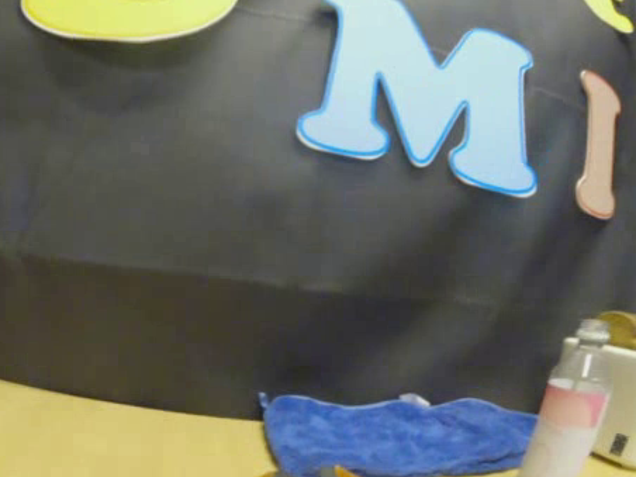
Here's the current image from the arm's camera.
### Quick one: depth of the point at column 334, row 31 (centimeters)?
59.3 cm.

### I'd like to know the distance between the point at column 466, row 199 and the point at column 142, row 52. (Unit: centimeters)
49.3 cm.

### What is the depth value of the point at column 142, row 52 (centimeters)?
50.1 cm.

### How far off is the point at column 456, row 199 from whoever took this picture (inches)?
24.2 in.

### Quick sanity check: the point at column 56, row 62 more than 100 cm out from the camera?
No.

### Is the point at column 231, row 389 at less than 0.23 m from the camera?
No.

